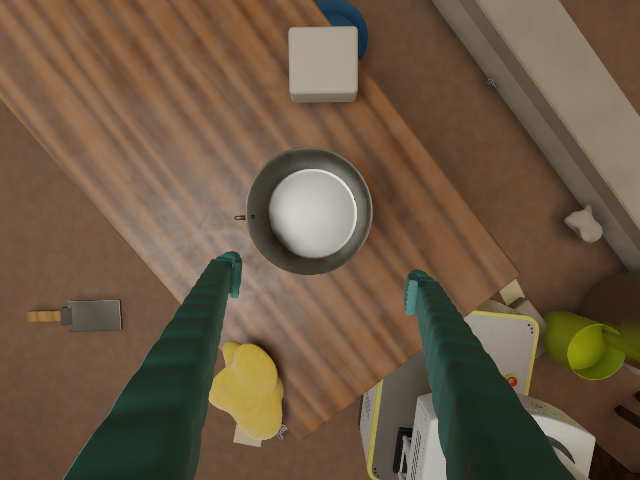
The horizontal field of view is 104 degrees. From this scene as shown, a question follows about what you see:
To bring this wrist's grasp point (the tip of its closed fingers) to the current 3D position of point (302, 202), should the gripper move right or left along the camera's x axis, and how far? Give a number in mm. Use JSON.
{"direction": "left", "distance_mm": 38}

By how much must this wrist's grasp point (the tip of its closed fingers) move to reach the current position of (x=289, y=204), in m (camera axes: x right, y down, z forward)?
(-0.063, -0.116, 0.185)

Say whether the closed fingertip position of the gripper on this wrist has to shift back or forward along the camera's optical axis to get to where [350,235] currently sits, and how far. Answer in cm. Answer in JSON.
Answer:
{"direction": "forward", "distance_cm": 18.9}

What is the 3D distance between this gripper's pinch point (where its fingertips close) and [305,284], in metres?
0.209

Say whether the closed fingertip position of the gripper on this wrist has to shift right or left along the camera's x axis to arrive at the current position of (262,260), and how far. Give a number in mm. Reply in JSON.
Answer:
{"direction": "left", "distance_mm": 119}

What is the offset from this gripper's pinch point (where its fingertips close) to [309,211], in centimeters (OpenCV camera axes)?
(-2.4, -10.3, 18.6)

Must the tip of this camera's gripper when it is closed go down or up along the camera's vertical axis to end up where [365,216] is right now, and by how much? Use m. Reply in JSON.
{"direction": "up", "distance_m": 0.084}

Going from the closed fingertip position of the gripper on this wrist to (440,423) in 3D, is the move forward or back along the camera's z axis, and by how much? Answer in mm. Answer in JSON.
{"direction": "back", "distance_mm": 199}

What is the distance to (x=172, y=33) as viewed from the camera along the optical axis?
466mm

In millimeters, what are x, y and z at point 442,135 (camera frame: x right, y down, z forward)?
(520, -443, 1060)

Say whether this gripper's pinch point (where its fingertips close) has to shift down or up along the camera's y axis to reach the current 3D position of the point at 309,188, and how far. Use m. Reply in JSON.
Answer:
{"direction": "up", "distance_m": 0.147}

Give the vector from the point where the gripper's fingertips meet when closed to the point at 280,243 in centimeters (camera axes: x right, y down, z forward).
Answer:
(-8.1, -4.1, 19.1)

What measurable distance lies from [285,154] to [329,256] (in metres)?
0.208

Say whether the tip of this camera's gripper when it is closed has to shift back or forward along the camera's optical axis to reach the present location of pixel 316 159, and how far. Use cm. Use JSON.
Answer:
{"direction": "forward", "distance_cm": 10.5}

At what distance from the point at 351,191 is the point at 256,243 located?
0.213 metres

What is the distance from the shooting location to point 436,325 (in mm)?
149

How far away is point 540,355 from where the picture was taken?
3.713 feet

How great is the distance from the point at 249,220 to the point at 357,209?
8.18 inches

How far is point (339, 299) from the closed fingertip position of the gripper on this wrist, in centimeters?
22.0

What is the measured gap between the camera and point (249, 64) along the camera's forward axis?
0.470 meters
